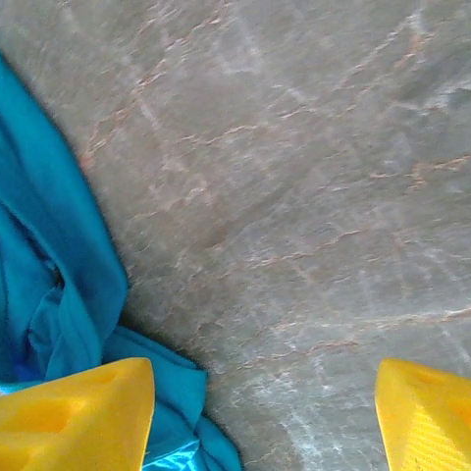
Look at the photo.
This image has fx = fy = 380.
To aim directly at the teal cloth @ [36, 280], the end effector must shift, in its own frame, down.
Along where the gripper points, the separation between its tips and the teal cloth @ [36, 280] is 143 millimeters.
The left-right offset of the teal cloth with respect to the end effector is 150 millimeters left.
